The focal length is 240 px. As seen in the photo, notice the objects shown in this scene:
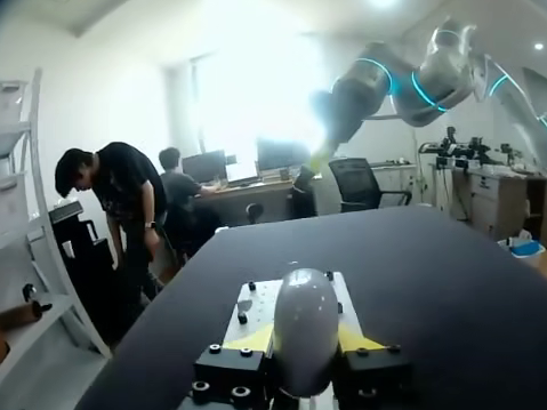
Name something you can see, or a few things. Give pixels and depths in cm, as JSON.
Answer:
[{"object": "rounded case", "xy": [306, 324], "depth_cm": 6.9}]

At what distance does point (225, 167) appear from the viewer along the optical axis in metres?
2.63

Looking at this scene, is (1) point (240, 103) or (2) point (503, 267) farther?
(1) point (240, 103)

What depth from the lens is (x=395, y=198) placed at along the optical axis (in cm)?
205.3

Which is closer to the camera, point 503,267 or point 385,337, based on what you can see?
point 385,337

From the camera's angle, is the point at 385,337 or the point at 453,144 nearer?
the point at 385,337

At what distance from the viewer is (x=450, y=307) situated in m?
0.21

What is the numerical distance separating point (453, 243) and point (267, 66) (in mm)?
3021

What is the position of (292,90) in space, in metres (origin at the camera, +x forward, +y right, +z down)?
(2.741, 0.201, -1.422)

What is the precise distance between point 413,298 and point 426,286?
0.121ft

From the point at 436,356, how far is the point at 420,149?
2.39 m

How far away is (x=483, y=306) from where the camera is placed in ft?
0.61

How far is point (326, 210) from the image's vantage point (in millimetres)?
2506

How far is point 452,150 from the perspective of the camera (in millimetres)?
1518

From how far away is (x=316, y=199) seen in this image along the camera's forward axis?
8.102ft

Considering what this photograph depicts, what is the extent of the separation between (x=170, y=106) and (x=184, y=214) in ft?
6.21

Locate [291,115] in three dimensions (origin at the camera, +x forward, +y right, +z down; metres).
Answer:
(2.819, 0.200, -1.101)

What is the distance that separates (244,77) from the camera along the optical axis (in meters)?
2.79
